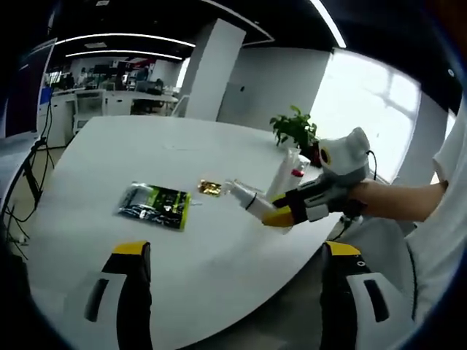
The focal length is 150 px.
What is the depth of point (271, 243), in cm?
31.5
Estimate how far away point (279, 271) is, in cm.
25.3
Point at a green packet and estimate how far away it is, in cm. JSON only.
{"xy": [163, 205], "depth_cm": 30.9}
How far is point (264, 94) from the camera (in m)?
2.871
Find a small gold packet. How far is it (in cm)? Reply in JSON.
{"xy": [211, 189], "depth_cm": 42.9}
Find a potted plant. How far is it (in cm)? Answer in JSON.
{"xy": [295, 127], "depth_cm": 99.5}
